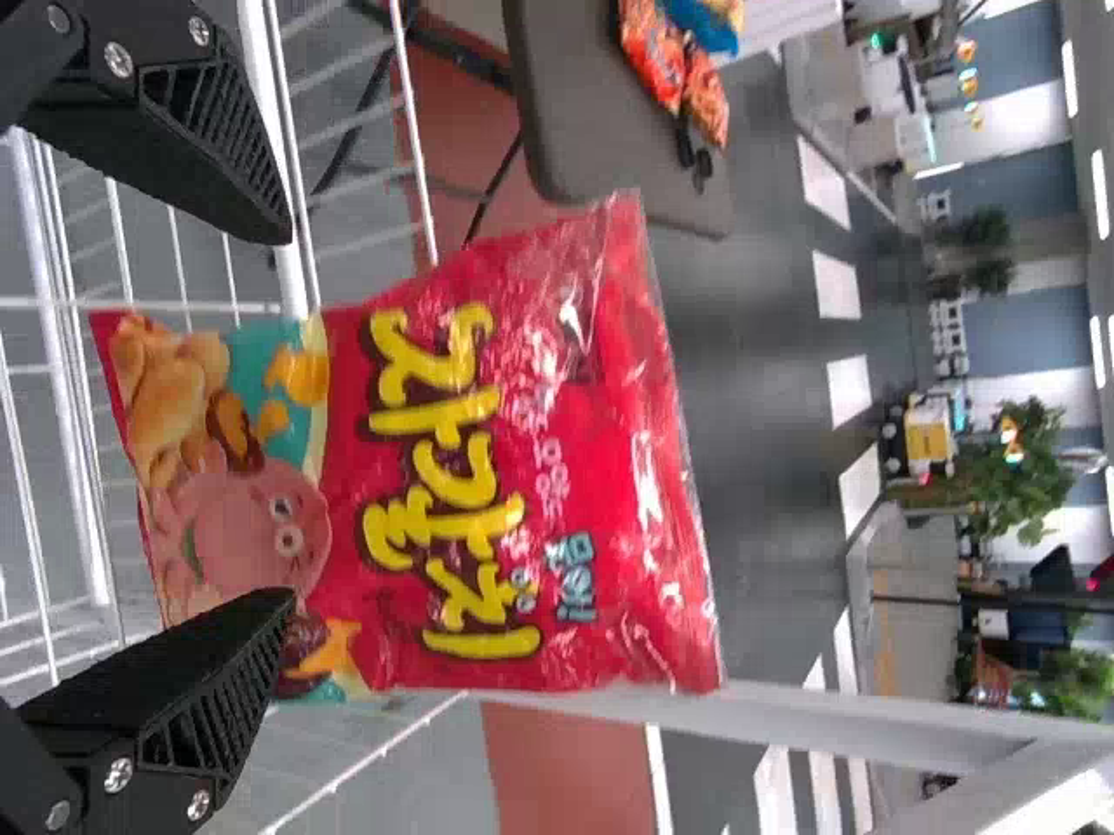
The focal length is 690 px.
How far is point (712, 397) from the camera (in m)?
3.480
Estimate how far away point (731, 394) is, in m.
3.694
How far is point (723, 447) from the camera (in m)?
3.534
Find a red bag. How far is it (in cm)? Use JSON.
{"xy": [449, 456], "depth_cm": 22.7}
